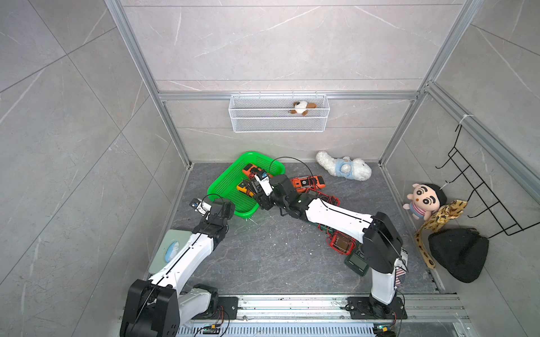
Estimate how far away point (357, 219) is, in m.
0.525
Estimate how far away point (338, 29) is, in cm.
74.9
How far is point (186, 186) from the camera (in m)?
1.137
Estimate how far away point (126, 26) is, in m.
0.729
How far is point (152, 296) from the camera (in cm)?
44.2
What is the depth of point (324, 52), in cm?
80.8
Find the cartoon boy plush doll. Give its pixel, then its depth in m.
(425, 198), 0.828 m
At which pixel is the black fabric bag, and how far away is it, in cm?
(449, 245), 69.3 cm
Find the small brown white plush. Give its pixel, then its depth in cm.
(300, 107), 88.3 cm
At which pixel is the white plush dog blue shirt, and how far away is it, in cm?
(346, 167), 103.2 cm
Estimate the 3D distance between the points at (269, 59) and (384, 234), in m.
0.758
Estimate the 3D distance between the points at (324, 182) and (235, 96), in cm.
61.7
